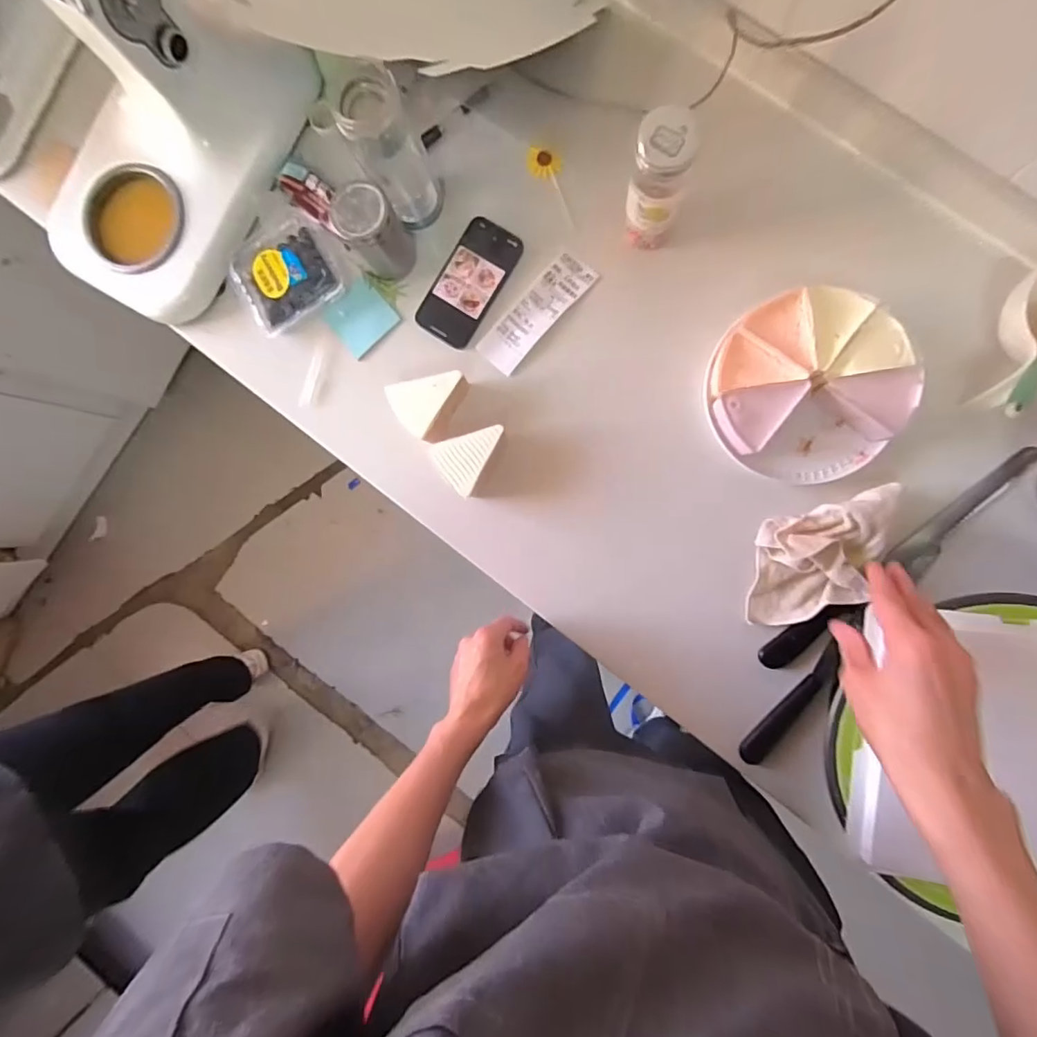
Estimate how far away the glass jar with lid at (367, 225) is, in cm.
60.0
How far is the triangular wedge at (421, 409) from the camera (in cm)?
62.1
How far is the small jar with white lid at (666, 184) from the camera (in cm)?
53.5
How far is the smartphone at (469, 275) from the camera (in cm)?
63.5
